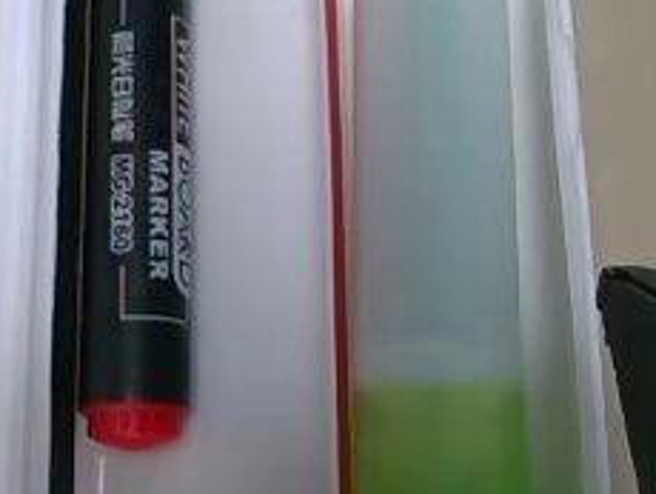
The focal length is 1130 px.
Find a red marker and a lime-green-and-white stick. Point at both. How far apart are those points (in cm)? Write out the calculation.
Red marker: pixel (138, 129), depth ≈ 19.0 cm
Lime-green-and-white stick: pixel (443, 298), depth ≈ 17.8 cm
Difference in the image plane ≈ 5.6 cm
Depth difference = 19.0 - 17.8 = 1.2 cm
Total distance = √(difference in the image plane² + depth difference²) = √(5.6² + 1.2²) = 5.7 cm
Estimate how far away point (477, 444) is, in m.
0.165
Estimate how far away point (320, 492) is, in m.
0.177
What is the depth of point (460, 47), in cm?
18.8
